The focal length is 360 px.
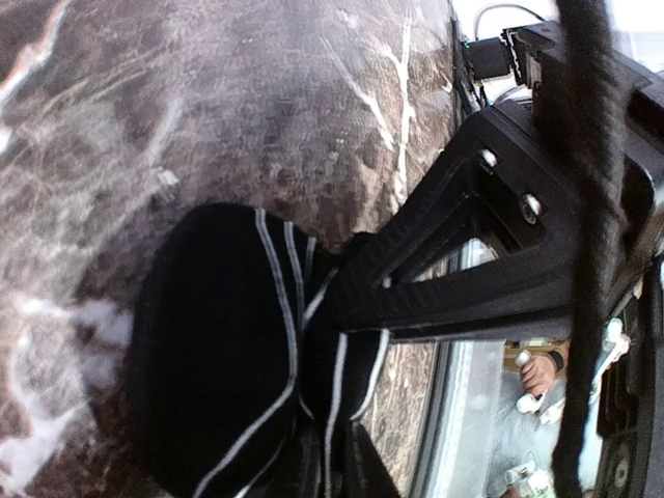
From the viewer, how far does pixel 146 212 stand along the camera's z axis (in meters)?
0.064

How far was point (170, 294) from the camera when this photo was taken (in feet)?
0.220

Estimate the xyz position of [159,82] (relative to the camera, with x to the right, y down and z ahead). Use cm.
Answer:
(-3.5, -3.6, 6.5)

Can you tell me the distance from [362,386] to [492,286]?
43 mm

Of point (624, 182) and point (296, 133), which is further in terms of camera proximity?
point (296, 133)

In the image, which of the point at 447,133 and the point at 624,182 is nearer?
the point at 624,182

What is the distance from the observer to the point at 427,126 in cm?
24.0

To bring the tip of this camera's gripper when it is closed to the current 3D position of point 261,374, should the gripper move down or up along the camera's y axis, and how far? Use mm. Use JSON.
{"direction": "up", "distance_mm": 22}

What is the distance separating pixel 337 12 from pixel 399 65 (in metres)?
0.079

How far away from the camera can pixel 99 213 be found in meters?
0.055

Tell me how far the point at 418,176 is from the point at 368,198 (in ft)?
0.246

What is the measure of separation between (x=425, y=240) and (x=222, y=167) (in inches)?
2.33

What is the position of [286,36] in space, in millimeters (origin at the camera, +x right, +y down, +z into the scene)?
(-12, -71, 104)

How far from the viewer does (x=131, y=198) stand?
2.39 inches

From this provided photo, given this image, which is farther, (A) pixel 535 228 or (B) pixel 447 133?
(B) pixel 447 133

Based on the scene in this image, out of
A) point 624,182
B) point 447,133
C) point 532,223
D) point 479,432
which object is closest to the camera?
point 624,182

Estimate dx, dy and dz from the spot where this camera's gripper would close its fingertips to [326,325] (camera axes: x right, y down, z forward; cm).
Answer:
(-0.1, -3.2, 0.4)

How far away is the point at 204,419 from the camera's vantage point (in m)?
0.067

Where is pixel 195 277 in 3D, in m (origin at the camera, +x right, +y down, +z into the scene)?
(-0.027, 0.006, 0.072)

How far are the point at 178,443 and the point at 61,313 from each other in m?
0.036

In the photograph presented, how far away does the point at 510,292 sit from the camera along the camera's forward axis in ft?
0.246

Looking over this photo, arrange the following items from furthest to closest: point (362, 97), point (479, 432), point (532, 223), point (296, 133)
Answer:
point (479, 432) → point (362, 97) → point (296, 133) → point (532, 223)

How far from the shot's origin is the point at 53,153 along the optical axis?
4.7cm

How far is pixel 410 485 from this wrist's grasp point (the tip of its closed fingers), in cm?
14.4

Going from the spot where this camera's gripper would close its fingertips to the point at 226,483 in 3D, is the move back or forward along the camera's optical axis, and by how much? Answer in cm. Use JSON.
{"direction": "back", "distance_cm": 2.3}

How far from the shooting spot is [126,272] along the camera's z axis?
59mm

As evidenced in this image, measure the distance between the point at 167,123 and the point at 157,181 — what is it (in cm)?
1.3
